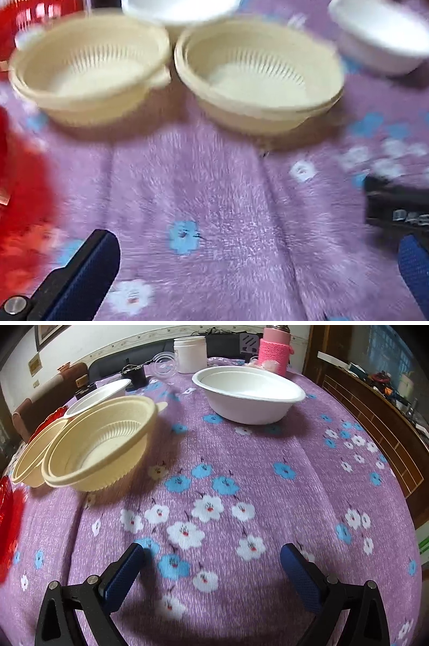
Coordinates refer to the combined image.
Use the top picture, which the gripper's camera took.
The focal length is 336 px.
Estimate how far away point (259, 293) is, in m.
0.179
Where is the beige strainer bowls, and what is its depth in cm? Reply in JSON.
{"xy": [256, 73], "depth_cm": 33.6}
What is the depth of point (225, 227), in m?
0.209
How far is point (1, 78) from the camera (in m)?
0.274
